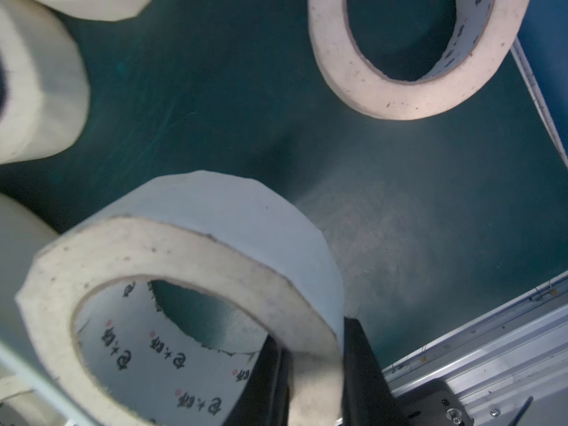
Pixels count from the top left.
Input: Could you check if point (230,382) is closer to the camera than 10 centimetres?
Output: No.
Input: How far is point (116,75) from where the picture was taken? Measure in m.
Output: Approximately 0.184 metres.
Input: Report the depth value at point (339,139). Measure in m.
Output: Approximately 0.179 metres.
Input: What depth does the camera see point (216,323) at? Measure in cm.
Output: Approximately 24.6 centimetres.
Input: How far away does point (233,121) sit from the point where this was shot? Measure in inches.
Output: Approximately 7.3 inches.
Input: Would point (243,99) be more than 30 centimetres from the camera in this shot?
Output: No.
